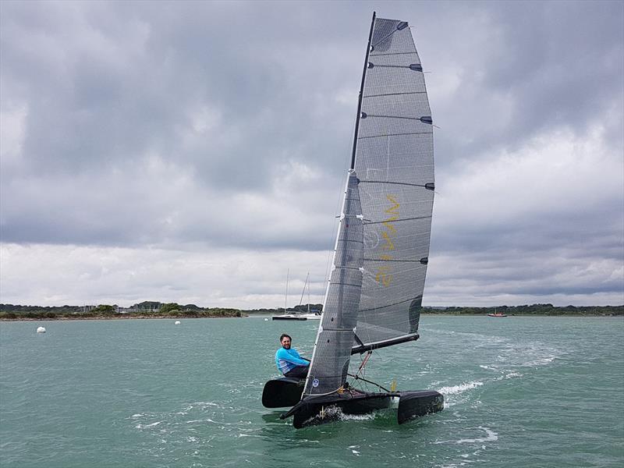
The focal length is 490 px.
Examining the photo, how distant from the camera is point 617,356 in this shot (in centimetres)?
3331

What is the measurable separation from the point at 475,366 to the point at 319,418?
1671 cm

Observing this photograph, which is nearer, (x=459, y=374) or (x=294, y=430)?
(x=294, y=430)

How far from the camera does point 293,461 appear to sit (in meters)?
11.2

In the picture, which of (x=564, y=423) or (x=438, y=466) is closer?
(x=438, y=466)

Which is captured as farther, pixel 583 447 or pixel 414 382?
pixel 414 382

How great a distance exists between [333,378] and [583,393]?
11.8 m

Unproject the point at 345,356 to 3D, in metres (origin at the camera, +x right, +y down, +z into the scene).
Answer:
(0.95, 3.53, 14.06)

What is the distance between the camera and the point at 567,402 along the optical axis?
696 inches

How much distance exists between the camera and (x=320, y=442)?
41.0ft

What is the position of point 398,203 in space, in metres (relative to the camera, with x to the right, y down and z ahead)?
(2.68, -0.95, 15.09)

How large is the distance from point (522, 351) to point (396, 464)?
2972 centimetres

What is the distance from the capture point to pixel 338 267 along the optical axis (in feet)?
45.8

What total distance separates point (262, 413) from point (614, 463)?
9.68 m

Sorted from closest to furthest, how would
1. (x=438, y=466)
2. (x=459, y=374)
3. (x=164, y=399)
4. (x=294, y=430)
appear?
(x=438, y=466), (x=294, y=430), (x=164, y=399), (x=459, y=374)

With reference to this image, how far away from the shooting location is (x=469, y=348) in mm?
39844

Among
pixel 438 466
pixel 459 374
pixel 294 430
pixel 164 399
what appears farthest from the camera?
pixel 459 374

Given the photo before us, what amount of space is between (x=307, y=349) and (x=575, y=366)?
18.0 meters

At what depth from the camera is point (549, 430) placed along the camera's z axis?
13852 millimetres

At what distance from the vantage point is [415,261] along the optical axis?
51.4 feet

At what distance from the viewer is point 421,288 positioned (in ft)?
52.5

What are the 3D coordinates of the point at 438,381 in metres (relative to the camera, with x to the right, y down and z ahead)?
(5.73, 6.68, 22.12)

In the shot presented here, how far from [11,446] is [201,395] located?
7414 mm
